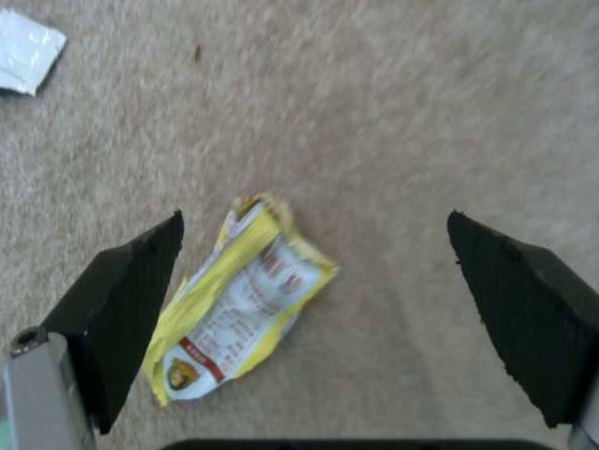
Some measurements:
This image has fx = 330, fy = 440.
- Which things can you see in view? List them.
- I can see a crumpled yellow and white wrapper, a small white packet, a small brown speck, two black gripper fingers and a speckled surface.
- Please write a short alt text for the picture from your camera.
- A gripper held open above a crumpled wrapper on a beige-grey surface.
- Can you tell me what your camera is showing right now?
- My camera shows a crumpled yellow and white wrapper lying on a speckled beige-grey surface between the black fingers of a gripper, with part of a small white packet in the top left corner.
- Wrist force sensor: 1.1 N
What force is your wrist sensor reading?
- My wrist force sensor reads 1.1 N.
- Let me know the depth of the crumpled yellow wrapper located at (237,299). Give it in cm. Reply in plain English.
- The camera is 17.3 centimeters from the crumpled yellow wrapper located at (237,299).
